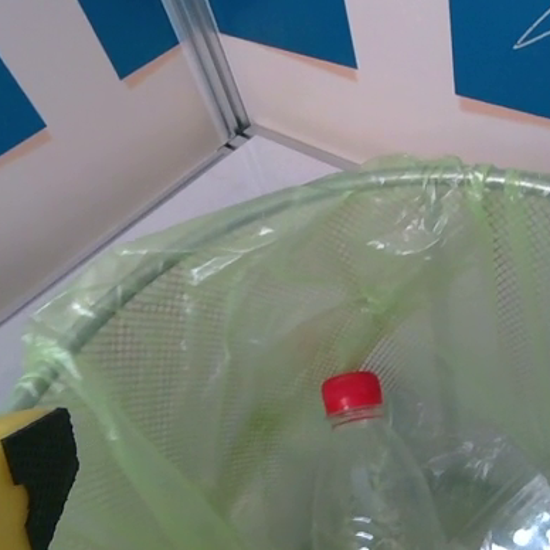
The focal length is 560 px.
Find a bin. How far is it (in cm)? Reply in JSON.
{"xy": [452, 177], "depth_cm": 21.8}
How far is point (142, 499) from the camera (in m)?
0.218
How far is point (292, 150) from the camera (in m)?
0.743
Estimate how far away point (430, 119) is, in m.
0.575
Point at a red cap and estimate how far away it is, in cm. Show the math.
Pixel: (353, 397)
Opposite edges: (322, 398), (379, 385)
Size in the image = sqrt((379 - 322)**2 + (398 - 385)**2) = 58 px
Physical size ~ 3.1 cm
Depth = focal length * physical size / size in the image = 560 * 3.1 / 58 = 29.9 cm
